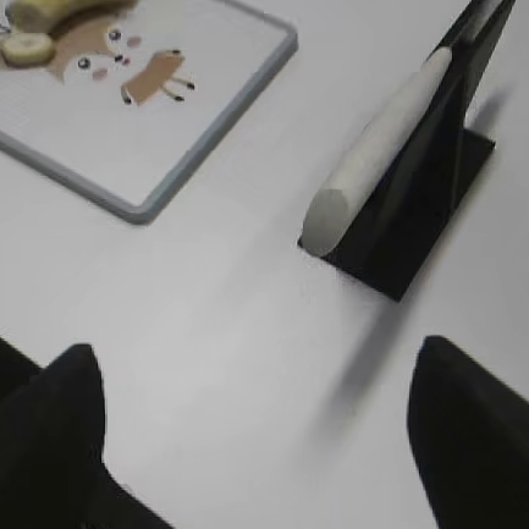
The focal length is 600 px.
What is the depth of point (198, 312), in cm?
38.2
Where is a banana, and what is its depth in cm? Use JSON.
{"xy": [26, 49], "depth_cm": 46.6}
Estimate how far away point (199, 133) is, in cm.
44.3
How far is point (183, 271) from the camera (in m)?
0.40
